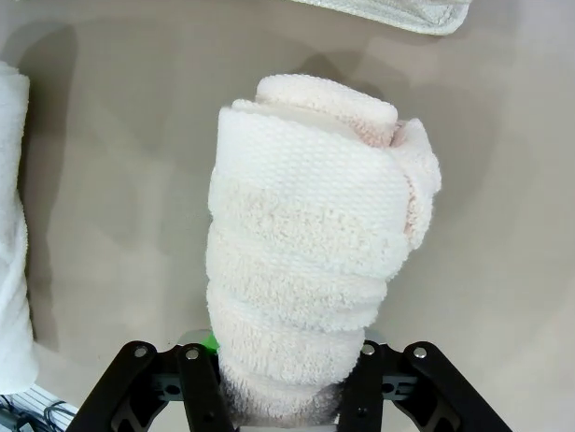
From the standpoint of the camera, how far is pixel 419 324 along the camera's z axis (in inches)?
6.60

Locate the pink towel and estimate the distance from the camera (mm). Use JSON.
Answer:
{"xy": [309, 257], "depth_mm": 81}

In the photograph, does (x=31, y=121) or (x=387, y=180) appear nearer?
(x=387, y=180)

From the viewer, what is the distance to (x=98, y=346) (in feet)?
0.63

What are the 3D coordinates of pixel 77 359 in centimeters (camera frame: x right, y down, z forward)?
(-15.3, 10.3, 20.0)

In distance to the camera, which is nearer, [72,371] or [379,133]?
[379,133]

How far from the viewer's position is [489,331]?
166 mm

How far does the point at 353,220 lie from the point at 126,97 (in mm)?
131

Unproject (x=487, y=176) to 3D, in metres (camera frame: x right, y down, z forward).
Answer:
(0.096, -0.020, 0.144)

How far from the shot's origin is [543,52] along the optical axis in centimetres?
12.2

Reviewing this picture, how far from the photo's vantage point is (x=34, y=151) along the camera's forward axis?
0.16 metres

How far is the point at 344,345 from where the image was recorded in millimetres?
90

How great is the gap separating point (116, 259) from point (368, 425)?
6.10 inches

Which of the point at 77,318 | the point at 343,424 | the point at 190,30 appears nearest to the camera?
the point at 343,424

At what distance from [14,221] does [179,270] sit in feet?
0.36

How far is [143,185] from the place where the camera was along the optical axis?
160 millimetres

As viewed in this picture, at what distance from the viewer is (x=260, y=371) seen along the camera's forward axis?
8.9 cm

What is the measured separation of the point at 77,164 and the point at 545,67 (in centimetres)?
24.9
